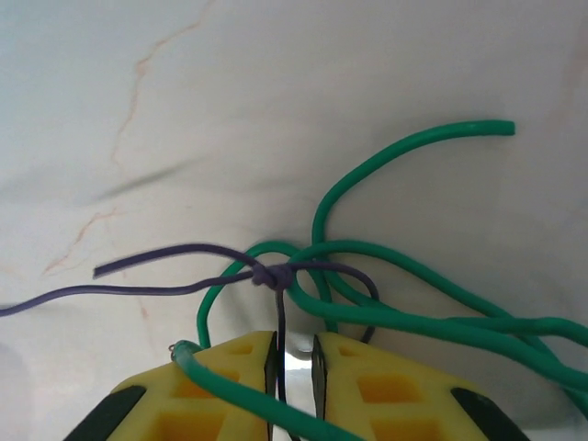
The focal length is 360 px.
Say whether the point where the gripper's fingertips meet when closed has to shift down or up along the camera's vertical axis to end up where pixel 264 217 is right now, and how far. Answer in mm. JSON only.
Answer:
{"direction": "up", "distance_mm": 35}

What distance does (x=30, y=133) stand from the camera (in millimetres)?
120

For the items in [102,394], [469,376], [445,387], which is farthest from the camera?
[102,394]

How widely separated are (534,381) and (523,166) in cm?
5.0

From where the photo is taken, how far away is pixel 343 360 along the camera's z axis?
0.074 metres

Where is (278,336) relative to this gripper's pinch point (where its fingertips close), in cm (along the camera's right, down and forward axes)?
(-0.5, -0.1, 0.7)

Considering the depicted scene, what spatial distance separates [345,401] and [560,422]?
5.9 cm

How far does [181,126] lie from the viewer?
101 mm

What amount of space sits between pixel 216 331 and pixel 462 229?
0.075m

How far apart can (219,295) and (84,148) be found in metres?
0.063

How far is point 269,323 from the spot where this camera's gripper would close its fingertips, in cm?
1.3

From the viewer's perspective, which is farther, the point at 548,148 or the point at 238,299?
the point at 238,299

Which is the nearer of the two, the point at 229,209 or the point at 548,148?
the point at 548,148

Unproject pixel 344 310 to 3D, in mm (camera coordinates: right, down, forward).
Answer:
(12, 21, 85)

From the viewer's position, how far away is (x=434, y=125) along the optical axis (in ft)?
0.261

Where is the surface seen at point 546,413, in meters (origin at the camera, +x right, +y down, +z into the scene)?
(0.059, 0.045, 0.083)

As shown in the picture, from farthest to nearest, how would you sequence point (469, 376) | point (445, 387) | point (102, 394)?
point (102, 394)
point (469, 376)
point (445, 387)

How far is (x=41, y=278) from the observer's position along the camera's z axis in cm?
13.2

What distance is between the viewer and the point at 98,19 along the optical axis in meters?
0.103

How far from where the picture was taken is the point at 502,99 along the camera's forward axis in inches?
2.93

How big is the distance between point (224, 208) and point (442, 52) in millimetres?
65

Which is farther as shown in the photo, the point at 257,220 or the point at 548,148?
the point at 257,220

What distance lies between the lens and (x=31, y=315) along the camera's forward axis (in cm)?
13.8

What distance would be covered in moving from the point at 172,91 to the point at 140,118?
0.014 meters

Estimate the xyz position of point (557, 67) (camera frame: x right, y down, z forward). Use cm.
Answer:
(5.2, -3.0, 7.0)

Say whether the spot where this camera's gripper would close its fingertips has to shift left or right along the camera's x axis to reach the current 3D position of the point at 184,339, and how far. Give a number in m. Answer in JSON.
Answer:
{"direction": "left", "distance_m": 0.036}

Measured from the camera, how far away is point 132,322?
0.397 ft
